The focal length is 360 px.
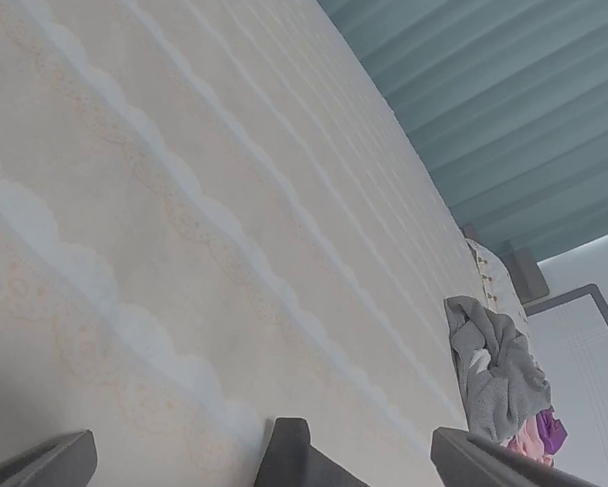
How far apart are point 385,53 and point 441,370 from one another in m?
1.289

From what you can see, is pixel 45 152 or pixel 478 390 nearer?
pixel 45 152

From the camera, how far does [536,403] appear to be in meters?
0.427

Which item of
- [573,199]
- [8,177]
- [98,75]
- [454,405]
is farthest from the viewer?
[573,199]

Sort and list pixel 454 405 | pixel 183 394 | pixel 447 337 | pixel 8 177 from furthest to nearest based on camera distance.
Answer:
1. pixel 447 337
2. pixel 454 405
3. pixel 183 394
4. pixel 8 177

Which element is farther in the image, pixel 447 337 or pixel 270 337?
pixel 447 337

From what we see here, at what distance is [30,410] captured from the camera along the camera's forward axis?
0.074 m

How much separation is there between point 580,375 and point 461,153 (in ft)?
3.298

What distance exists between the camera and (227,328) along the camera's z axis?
0.151m

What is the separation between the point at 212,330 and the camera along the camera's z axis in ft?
0.471

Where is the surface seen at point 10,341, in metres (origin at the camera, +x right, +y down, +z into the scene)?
(-0.082, 0.027, 0.077)

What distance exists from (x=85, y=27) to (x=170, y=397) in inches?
7.27

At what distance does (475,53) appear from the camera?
4.104ft

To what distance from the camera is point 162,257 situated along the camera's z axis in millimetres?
137

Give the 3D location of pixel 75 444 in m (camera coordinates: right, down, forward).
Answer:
(-0.057, 0.051, 0.071)

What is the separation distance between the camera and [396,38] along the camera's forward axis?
50.21 inches

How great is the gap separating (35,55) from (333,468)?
0.233 m

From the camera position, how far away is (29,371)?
7.9cm

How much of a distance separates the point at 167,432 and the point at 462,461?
93 millimetres

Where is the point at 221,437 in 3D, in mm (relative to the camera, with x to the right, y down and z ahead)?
(-31, 75, 123)

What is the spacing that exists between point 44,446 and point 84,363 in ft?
0.109

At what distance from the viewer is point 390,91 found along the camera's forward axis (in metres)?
1.396

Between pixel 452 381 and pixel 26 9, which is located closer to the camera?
pixel 26 9
